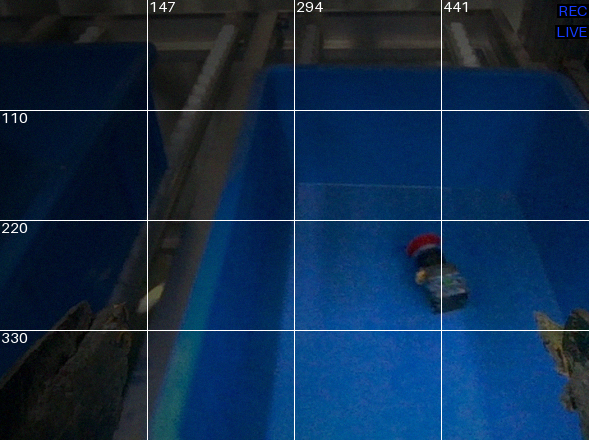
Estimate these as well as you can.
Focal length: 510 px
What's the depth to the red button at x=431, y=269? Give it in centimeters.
~51.8 centimetres

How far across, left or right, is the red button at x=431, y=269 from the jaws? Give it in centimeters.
right by 12.1 centimetres

